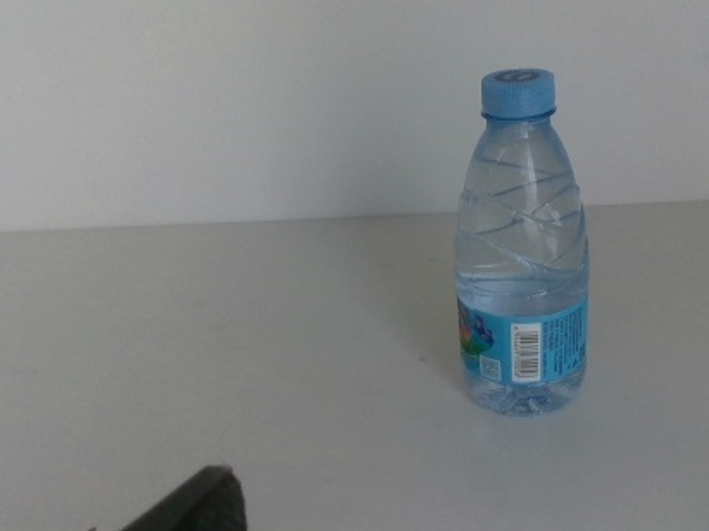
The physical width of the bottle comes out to 6 centimeters.
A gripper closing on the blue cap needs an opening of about 3 centimeters.
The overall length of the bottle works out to 17 centimeters.
